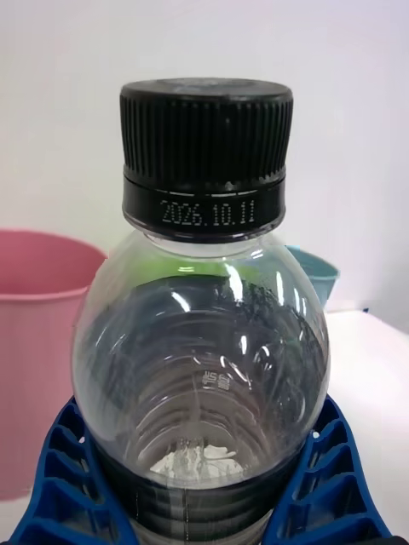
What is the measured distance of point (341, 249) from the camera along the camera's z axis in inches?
32.47

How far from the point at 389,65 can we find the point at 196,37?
0.407 meters

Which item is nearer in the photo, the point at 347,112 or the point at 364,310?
the point at 347,112

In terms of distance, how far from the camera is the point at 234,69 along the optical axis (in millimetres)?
506

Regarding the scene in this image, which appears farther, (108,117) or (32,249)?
(108,117)

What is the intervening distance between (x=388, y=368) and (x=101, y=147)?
28.36 inches

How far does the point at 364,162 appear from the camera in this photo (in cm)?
72.3

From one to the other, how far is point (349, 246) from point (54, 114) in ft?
2.316

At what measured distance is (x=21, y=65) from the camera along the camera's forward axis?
0.397 metres

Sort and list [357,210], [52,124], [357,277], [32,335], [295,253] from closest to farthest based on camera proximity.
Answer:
[32,335] → [52,124] → [295,253] → [357,210] → [357,277]

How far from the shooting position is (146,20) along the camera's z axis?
437 mm

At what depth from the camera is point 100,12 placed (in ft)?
1.357

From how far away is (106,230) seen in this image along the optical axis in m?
0.511

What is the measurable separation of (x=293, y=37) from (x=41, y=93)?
0.394m

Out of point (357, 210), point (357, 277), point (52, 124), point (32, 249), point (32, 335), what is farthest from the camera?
point (357, 277)

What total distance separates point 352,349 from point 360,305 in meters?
0.271

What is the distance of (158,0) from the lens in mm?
437

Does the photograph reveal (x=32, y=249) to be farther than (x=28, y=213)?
No

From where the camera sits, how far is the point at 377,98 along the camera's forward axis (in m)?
0.658

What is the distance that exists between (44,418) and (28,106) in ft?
1.194

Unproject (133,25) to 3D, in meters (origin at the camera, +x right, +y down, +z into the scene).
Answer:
(-0.091, -0.325, 0.433)

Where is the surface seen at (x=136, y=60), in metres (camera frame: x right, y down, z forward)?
(-0.089, -0.287, 0.445)

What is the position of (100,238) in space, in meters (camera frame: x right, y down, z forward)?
(-0.157, -0.056, 0.512)
